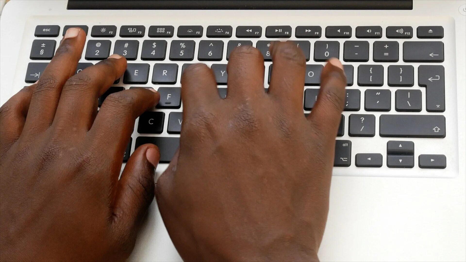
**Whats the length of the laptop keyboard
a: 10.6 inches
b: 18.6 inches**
a

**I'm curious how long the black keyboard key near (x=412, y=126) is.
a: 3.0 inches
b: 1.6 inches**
b

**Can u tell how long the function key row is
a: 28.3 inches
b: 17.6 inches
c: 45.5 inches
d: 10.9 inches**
d

